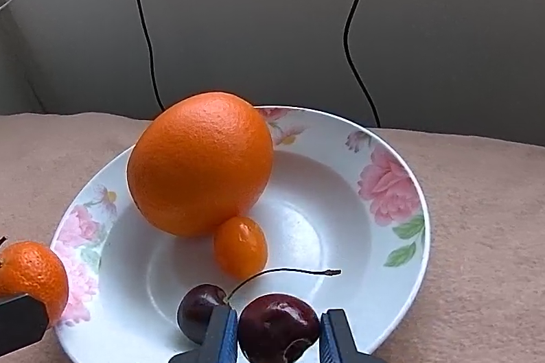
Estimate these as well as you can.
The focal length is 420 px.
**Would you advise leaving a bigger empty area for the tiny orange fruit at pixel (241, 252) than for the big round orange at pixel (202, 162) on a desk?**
No.

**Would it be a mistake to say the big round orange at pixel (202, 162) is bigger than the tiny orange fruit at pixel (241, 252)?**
No.

